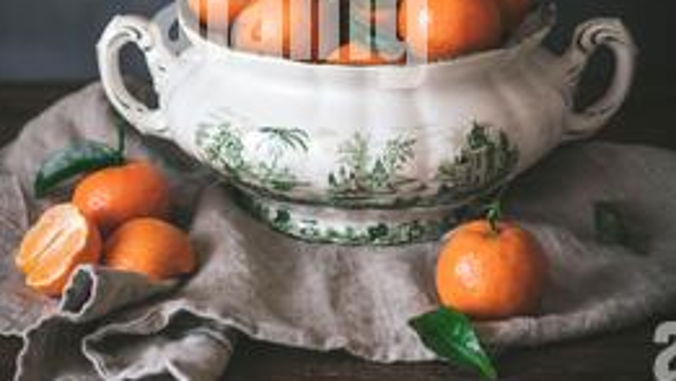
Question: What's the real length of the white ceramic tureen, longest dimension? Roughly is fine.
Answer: roughly 0.3 m

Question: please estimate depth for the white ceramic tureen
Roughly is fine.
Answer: roughly 1.3 m

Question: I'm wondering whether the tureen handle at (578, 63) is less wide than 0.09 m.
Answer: yes

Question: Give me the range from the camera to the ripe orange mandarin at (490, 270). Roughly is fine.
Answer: roughly 1.2 m

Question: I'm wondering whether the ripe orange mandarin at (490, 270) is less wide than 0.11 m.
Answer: yes

